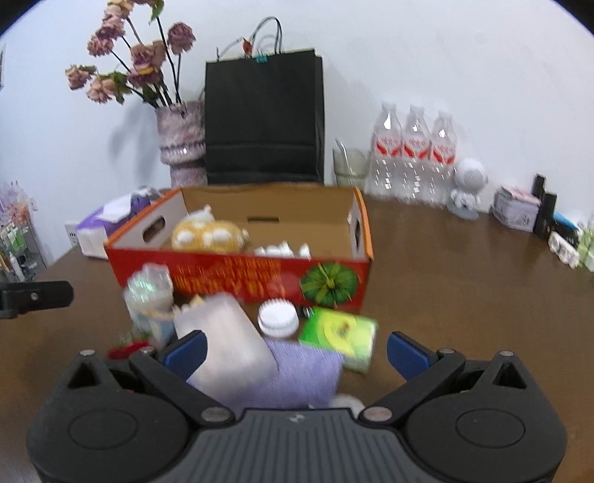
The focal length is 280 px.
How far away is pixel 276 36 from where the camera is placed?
18.48 inches

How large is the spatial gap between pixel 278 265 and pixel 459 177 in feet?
1.602

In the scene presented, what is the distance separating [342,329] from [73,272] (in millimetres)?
467

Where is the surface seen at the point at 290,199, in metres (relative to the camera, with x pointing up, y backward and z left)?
(0.119, -0.471, 0.013)

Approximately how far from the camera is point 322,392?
19.9cm

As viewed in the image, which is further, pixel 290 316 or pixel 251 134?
pixel 251 134

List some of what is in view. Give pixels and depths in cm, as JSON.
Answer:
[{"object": "purple cloth", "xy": [297, 372], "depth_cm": 21.6}, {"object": "spoon", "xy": [343, 149], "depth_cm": 59.8}]

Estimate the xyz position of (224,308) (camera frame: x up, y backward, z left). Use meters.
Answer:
(-0.036, -0.236, 0.065)

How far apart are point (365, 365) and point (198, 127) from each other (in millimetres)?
610

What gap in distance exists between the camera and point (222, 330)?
0.710 feet

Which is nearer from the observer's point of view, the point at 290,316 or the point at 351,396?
the point at 351,396

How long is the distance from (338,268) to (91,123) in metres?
1.044

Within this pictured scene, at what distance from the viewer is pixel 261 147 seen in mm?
537

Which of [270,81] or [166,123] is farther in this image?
[166,123]

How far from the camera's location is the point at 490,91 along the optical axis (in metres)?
0.421

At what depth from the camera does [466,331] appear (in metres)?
0.267

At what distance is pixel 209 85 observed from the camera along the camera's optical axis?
481mm

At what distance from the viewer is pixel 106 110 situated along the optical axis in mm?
656
